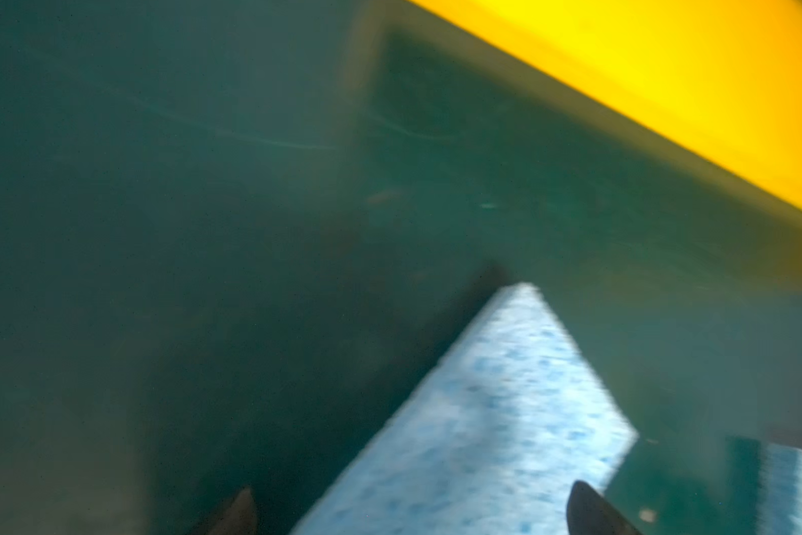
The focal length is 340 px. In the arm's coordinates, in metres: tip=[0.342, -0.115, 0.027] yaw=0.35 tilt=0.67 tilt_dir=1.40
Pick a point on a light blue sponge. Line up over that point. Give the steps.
Light blue sponge: at (449, 497)
Where the gripper would land: (399, 489)
Offset right in the image ≈ 0.016 m
Offset up in the image ≈ -0.005 m
Image right, in the arm's axes = (cos(yaw), sin(yaw)) = (cos(0.35), sin(0.35)) = (0.939, 0.343)
Image up, in the arm's axes = (-sin(yaw), cos(yaw)) = (-0.343, 0.939)
Move = offset right × image right + offset up × image up = 0.016 × (0.939, 0.343) + (-0.005) × (-0.343, 0.939) = (0.017, 0.001) m
Goal = tip + move = (0.342, -0.115) + (0.017, 0.001) = (0.359, -0.114) m
Distance to move = √(0.017² + 0.001²) = 0.017 m
Lined up before moving (within 0.02 m)? 0.017 < 0.02, so yes
